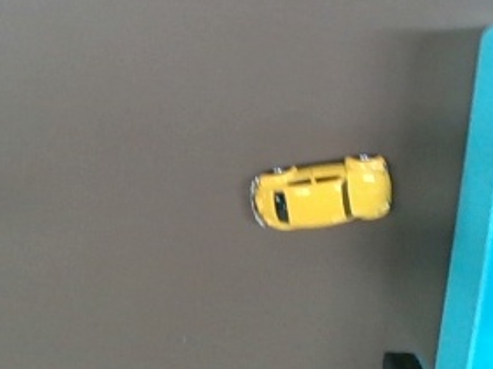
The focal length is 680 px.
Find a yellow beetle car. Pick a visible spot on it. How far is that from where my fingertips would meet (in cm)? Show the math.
Where the fingertips would meet: pixel (190, 368), depth: about 16.4 cm
Yellow beetle car: pixel (322, 196), depth: about 50.9 cm
Forward = object depth - fingertip depth = 50.9 - 16.4 = 34.5 cm
Right of the fingertips: about 7.6 cm
Down from the fingertips: about -0.3 cm
Distance = sqrt(forward^2 + right^2 + down^2) = sqrt(34.5^2 + 7.6^2 + (-0.3)^2) = 35.3 cm
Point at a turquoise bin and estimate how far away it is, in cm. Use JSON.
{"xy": [476, 224], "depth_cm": 46.6}
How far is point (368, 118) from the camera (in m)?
0.532
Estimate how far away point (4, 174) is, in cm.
55.5
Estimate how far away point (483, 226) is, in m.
0.448
